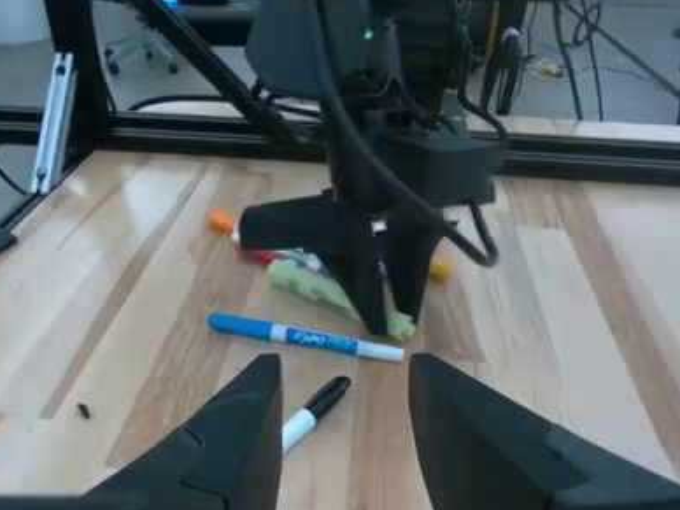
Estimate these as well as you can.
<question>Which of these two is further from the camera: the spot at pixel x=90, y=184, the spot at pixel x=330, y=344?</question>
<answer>spot at pixel x=90, y=184</answer>
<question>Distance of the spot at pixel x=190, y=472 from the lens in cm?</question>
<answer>6.0</answer>
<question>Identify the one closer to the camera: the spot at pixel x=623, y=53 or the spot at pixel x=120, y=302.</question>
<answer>spot at pixel x=120, y=302</answer>
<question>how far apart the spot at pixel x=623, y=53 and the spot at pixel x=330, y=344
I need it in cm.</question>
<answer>376.6</answer>
